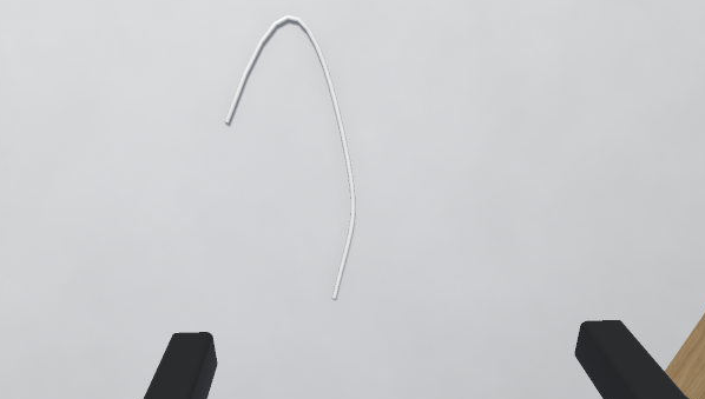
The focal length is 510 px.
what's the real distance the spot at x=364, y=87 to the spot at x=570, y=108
It comes to 5.4 inches.

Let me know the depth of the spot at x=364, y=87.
12.6 inches, roughly.

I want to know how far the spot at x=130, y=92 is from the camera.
11.6 inches or so.

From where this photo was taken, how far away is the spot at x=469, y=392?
Around 14.3 inches.

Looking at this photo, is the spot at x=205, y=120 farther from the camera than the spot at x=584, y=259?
no

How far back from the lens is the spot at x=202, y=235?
Approximately 12.4 inches.

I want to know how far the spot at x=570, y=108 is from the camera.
13.6 inches, roughly.

